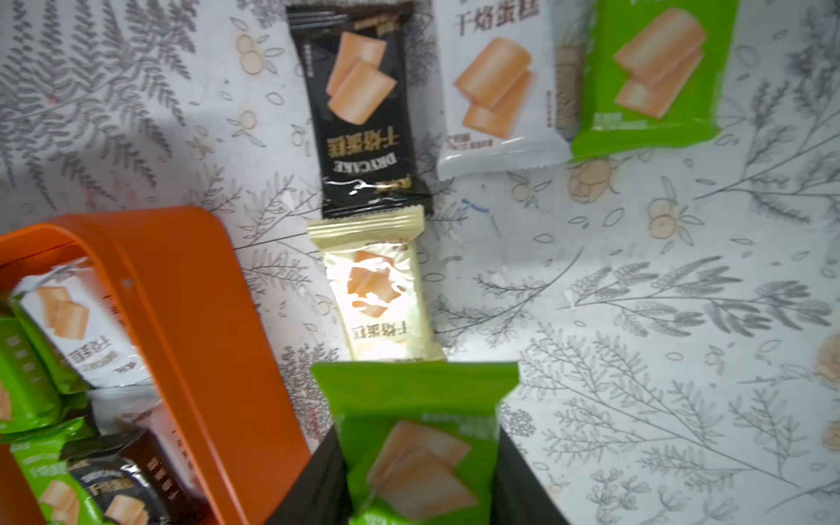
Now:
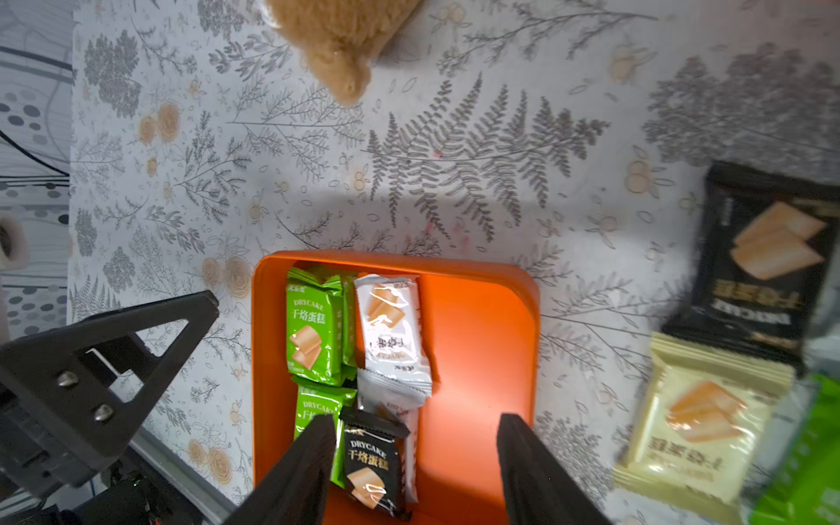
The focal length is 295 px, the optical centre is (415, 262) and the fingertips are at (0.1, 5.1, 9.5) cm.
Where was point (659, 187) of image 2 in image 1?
[272, 59]
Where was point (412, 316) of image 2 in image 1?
[100, 307]
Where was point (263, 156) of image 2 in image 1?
out of view
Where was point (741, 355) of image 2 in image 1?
[382, 212]
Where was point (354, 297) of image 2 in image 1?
[25, 313]
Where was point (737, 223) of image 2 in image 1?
[322, 70]
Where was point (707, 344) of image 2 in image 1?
[356, 214]
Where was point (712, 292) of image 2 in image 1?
[329, 156]
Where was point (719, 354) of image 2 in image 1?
[364, 219]
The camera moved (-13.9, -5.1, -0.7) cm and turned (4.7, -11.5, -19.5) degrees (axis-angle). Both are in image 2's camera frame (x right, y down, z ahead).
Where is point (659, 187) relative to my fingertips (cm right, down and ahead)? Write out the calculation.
In image 1: (272, 59)
Lens distortion: small
Without the rotation = (272, 59) rotated by (-4.7, 11.5, 19.5) degrees = (406, 79)
Shift in x = 406 - 659 = -253 px
Pixels from centre = 406 - 415 = -9 px
Depth = (focal length * move right - pixels from centre * move ahead) / shift = (295 * (-13.9) - (-9) * (-0.7)) / (-253) = (-4100.5 - 6.3) / (-253) = -4106.8 / (-253) = 16.2 cm
Right of the camera ≈ 13.4 cm
Down from the camera ≈ -3.8 cm
Offset = (right, down, depth) - fingertips = (13.4, -3.8, 16.2) - (0.1, 5.1, 9.5) = (13.3, -8.9, 6.7) cm
Between the fingers? no
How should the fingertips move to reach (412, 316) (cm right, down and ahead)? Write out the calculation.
In image 1: (100, 307)
Lens distortion: small
Without the rotation = (100, 307) rotated by (-4.7, 11.5, 19.5) degrees = (203, 240)
Shift in x = 203 - 412 = -209 px
Pixels from centre = 203 - 415 = -212 px
Depth = (focal length * move right - pixels from centre * move ahead) / shift = (295 * (-13.9) - (-212) * (-0.7)) / (-209) = (-4100.5 - 148.4) / (-209) = -4248.9 / (-209) = 20.3 cm
Right of the camera ≈ -0.2 cm
Down from the camera ≈ 3.5 cm
Offset = (right, down, depth) - fingertips = (-0.2, 3.5, 20.3) - (0.1, 5.1, 9.5) = (-0.3, -1.6, 10.8) cm
Between the fingers? no
